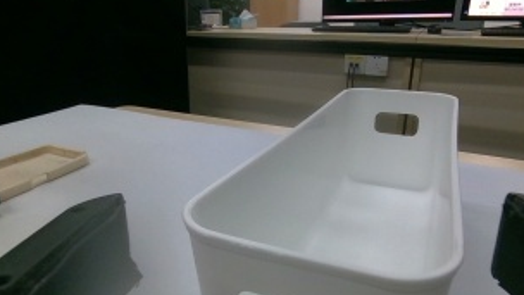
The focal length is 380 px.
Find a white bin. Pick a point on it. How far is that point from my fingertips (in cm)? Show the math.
Where the fingertips would meet: at (306, 202), depth: about 11.2 cm
White bin: at (343, 216), depth: about 32.5 cm
Forward = object depth - fingertip depth = 32.5 - 11.2 = 21.3 cm
Right of the fingertips: about 4.9 cm
Down from the fingertips: about 2.5 cm
Total distance = sqrt(forward^2 + right^2 + down^2) = sqrt(21.3^2 + 4.9^2 + 2.5^2) = 22.0 cm
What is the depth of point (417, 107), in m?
0.343
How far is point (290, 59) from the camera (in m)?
1.628
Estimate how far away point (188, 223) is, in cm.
13.4
